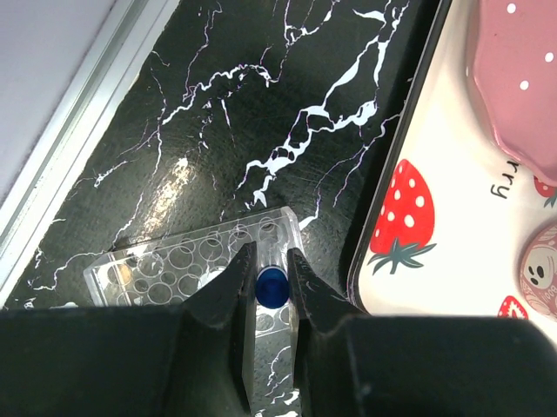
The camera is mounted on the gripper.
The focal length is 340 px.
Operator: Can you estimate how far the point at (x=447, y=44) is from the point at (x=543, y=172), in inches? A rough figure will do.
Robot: 5
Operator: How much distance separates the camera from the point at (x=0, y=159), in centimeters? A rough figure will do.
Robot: 20
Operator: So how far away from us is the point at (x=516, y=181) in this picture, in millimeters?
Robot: 260
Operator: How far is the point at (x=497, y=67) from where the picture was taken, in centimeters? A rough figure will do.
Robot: 23
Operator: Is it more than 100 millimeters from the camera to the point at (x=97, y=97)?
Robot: Yes
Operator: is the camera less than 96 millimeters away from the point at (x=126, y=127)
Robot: No
